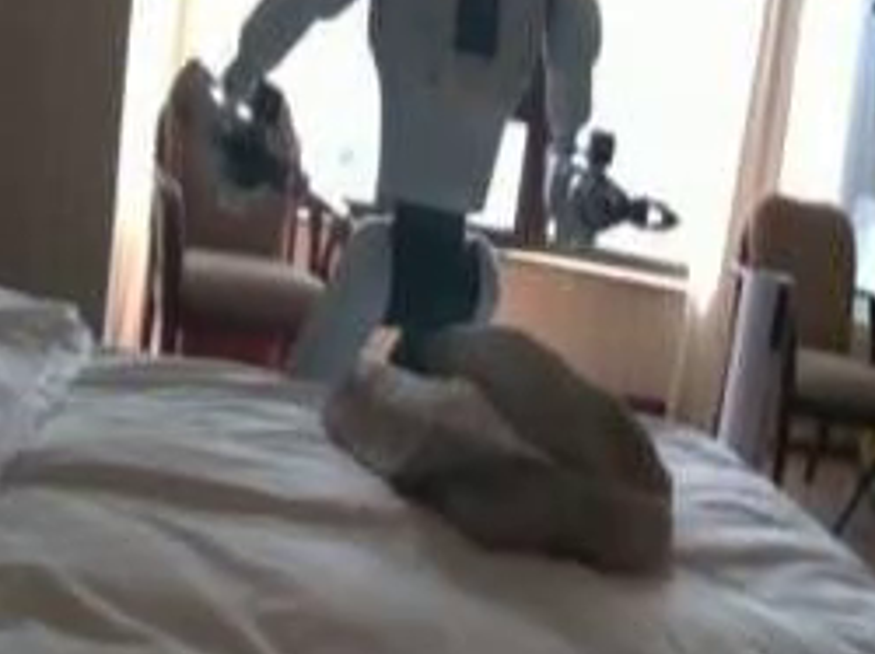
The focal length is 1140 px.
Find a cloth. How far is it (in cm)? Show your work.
Position in the image: (495, 435)
Edge pixels: (406, 372), (667, 561)
Apparent size = √((667 − 406)² + (561 − 372)²) = 322 px
Real size ≈ 40.4 cm
Depth = focal length × real size ÷ apparent size = 1140 × 40.4 ÷ 322 = 143.0 cm
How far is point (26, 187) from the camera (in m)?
3.272
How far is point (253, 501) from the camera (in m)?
1.202
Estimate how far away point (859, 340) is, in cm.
462.1
